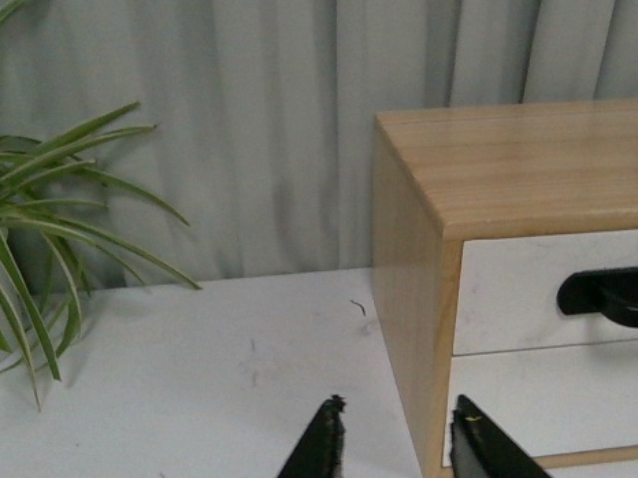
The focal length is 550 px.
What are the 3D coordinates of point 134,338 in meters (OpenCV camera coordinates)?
(-0.191, 0.104, 0.567)

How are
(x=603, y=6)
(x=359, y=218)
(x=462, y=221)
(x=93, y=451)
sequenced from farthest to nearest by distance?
(x=359, y=218)
(x=603, y=6)
(x=93, y=451)
(x=462, y=221)

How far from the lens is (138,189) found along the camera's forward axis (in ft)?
1.964

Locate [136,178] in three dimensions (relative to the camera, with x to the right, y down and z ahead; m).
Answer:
(-0.196, -0.064, 0.597)

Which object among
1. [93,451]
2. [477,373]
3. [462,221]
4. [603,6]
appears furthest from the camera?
[603,6]

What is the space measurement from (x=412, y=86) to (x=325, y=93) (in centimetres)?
9.0

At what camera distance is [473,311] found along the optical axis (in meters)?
0.316

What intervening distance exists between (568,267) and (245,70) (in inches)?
14.75

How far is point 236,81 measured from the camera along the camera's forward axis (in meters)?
0.559

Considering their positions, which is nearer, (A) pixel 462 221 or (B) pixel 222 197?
(A) pixel 462 221

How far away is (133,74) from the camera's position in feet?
1.799

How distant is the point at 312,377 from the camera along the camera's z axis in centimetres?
50.1

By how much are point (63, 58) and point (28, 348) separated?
0.900ft

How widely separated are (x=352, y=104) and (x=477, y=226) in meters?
0.310

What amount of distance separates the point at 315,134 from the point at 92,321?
0.318 metres

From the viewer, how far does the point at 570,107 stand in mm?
523

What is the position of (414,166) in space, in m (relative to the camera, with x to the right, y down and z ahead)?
(0.067, -0.050, 0.387)

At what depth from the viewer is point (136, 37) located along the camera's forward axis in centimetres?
53.5

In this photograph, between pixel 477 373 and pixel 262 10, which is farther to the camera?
pixel 262 10

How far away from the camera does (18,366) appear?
533 millimetres

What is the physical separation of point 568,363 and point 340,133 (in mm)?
341

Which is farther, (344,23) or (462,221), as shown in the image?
(344,23)

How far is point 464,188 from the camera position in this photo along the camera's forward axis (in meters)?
0.340
